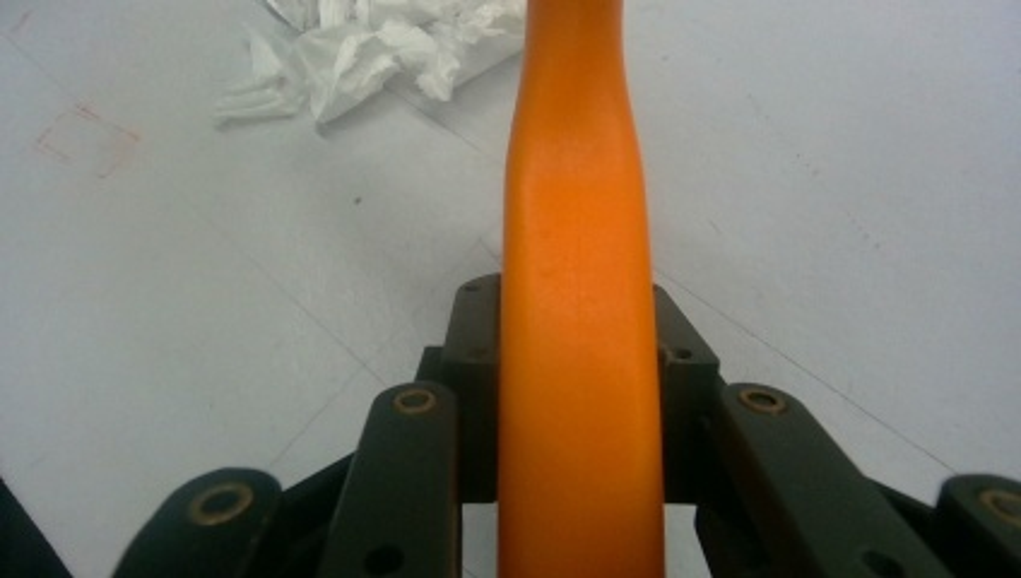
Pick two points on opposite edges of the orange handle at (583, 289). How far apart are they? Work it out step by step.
True span: about 2.2 cm
Opposite edges: (504, 289), (651, 289)
Span in pixels = 651 - 504 = 147 px
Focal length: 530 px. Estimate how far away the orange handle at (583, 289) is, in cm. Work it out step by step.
Depth = focal length * true span / span in pixels = 530 * 2.2 / 147 = 7.9 cm
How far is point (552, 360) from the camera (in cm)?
7.6
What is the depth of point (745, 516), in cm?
6.3
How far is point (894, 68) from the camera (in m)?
0.210
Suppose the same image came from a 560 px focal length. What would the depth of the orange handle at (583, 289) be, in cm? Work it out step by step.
Depth = focal length * true span / span in pixels = 560 * 2.2 / 147 = 8.4 cm
